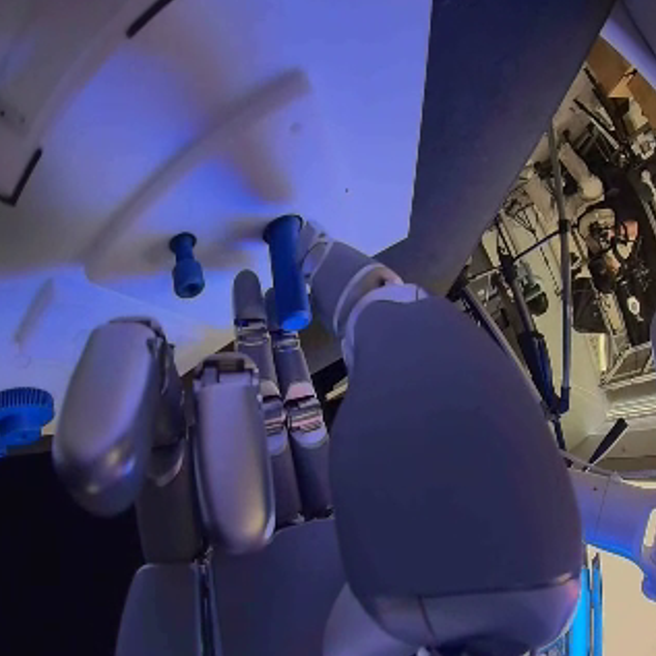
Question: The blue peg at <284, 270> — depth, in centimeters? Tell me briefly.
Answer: The blue peg at <284, 270> sits about 12.6 cm away.

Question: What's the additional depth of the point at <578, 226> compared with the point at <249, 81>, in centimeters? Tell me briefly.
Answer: About 165.5 cm further away.

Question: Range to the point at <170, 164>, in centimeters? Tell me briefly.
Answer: 8.5 cm, roughly.

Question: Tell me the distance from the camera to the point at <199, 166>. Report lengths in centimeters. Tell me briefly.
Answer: It's 8.8 cm away.

